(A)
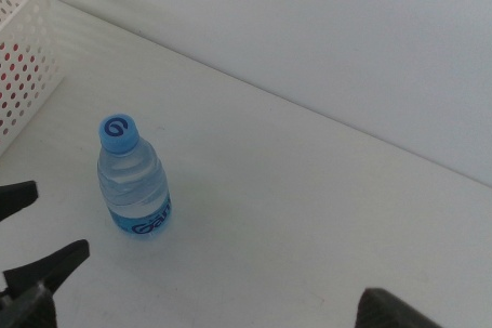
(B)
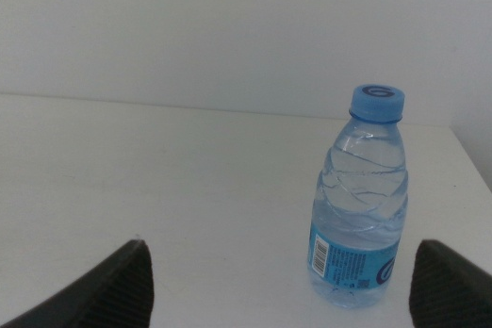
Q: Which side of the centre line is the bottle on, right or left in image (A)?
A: left
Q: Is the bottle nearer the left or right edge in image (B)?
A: right
